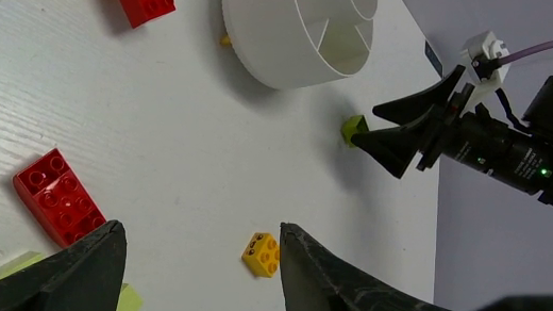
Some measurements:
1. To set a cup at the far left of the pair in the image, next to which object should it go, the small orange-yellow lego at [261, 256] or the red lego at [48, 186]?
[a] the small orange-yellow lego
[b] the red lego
b
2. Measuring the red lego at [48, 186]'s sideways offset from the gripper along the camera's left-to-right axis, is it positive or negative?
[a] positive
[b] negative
b
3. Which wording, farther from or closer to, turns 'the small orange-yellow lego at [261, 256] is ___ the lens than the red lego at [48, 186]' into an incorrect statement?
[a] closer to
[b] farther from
a
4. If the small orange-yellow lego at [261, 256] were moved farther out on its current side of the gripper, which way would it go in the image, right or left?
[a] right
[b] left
a
